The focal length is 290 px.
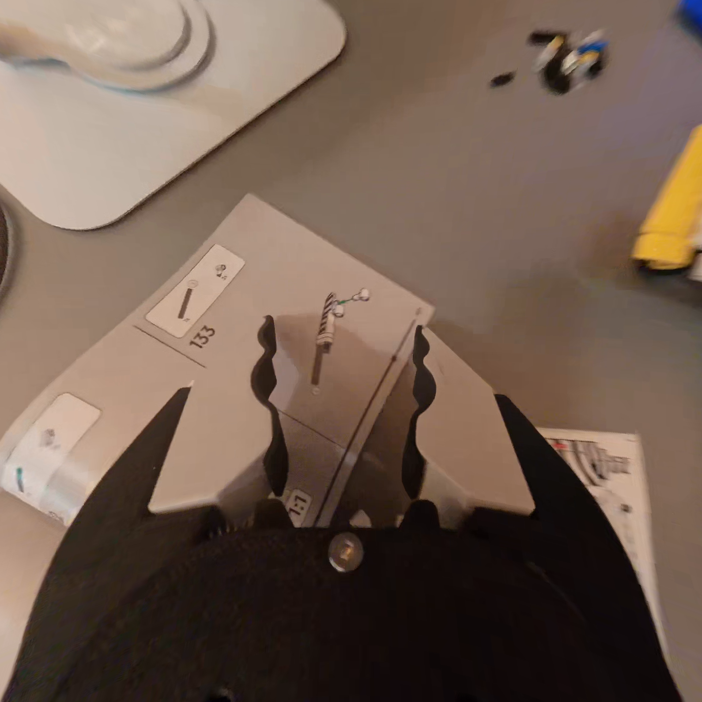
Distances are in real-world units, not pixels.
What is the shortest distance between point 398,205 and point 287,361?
0.392 ft

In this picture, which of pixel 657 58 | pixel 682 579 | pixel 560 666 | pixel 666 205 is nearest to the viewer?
pixel 560 666

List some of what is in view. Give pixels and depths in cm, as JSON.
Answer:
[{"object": "instruction booklet", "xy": [252, 274], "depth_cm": 15.5}, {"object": "Lego model", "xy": [672, 212], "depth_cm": 9.4}]

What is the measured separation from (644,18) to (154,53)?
37.8 centimetres

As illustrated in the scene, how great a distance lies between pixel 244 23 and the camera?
18.8 cm

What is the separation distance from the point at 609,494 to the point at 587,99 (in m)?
0.275

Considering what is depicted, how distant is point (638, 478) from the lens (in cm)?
16.9

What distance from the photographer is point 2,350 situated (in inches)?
5.57

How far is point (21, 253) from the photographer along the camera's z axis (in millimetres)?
150

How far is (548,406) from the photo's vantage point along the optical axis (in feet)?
0.562

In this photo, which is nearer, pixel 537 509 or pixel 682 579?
pixel 537 509

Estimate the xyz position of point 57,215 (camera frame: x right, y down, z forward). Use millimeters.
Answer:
(-152, -70, 153)

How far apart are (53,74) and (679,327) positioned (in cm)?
40.7

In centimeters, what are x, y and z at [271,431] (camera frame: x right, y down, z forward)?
(-2.1, 2.1, 7.7)

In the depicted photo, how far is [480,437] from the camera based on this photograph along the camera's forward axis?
0.249 ft

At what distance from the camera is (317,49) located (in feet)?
0.630

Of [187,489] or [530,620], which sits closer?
[530,620]

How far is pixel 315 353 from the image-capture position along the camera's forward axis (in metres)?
0.150
